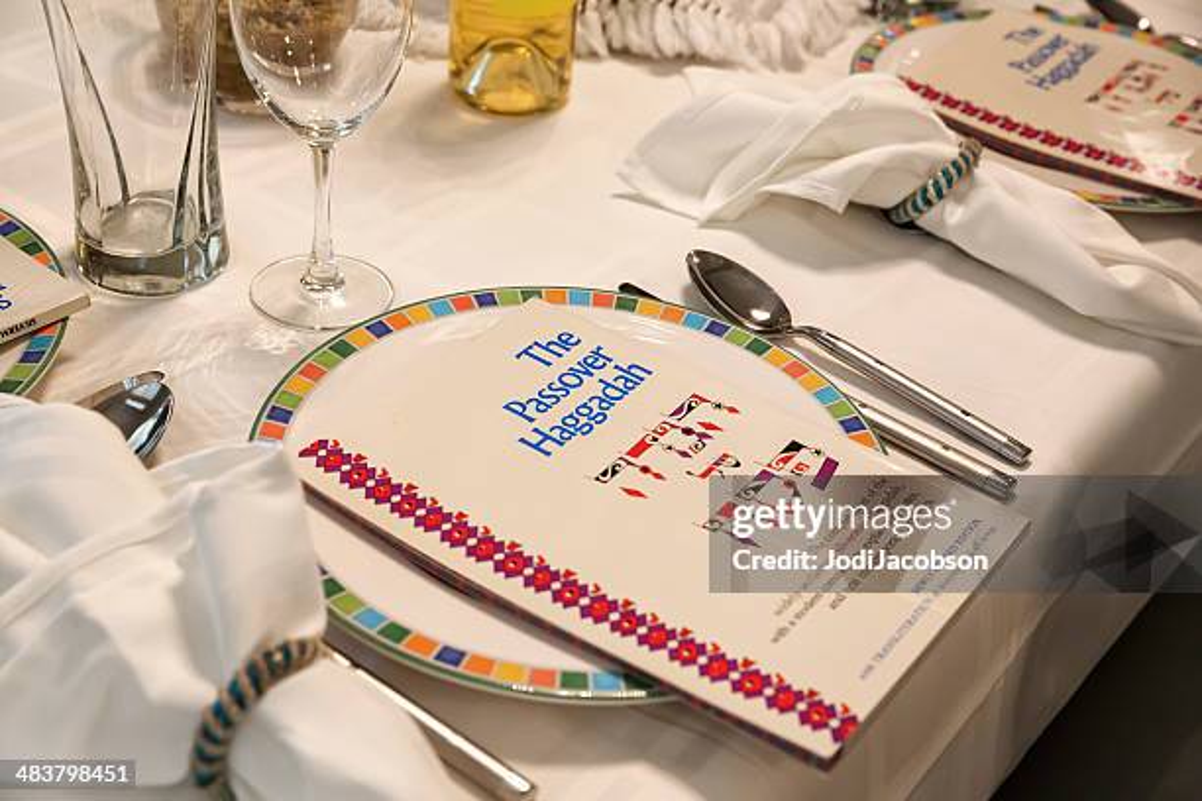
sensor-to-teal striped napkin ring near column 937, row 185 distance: 1117 mm
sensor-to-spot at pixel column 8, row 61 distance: 1228 mm
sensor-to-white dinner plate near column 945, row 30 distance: 1343 mm
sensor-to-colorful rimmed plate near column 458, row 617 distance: 840 mm
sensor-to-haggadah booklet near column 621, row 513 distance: 881 mm
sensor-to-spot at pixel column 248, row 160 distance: 1169 mm
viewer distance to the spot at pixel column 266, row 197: 1139 mm
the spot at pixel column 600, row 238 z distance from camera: 1128 mm
